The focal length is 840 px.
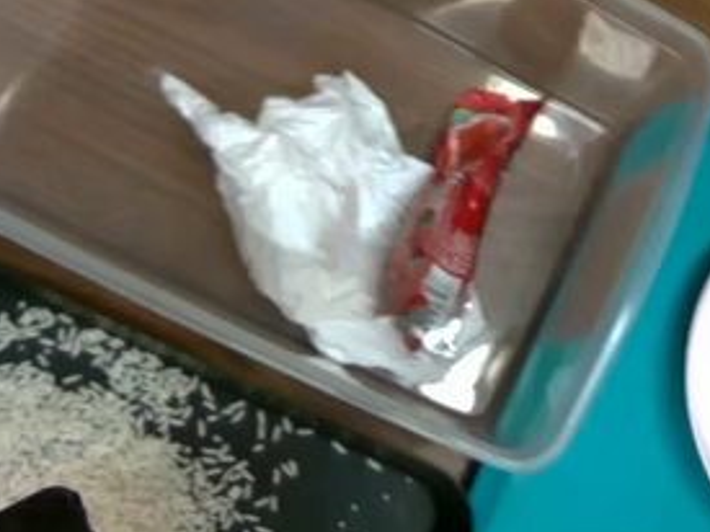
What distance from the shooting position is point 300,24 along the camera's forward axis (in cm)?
40.7

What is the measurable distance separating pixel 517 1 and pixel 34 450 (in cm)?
27.5

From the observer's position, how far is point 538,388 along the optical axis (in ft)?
1.143

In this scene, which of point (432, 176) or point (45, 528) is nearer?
point (45, 528)

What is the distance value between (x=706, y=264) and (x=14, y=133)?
1.072 feet

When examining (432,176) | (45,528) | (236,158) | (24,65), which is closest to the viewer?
(45,528)

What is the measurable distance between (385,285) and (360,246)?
0.020m

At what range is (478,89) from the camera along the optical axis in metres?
0.403

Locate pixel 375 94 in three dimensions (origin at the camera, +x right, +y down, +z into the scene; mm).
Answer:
(11, -82, 403)

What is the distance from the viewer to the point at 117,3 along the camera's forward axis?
0.406 metres

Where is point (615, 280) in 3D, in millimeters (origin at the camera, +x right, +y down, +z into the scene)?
(98, 5, 304)

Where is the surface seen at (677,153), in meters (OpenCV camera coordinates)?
(0.123, -0.043, 0.306)

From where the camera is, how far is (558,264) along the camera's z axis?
0.394 meters

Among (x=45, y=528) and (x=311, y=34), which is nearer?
(x=45, y=528)

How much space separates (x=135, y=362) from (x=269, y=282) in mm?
74

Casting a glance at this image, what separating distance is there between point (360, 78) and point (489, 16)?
71mm

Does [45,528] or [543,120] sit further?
[543,120]

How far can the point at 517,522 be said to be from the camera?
1.235ft

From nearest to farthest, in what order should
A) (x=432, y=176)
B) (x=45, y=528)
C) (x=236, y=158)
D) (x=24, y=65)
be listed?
(x=45, y=528) → (x=236, y=158) → (x=432, y=176) → (x=24, y=65)

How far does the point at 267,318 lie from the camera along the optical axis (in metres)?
0.387

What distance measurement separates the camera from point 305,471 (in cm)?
37.7

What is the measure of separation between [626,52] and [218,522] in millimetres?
263

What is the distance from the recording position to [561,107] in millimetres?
404
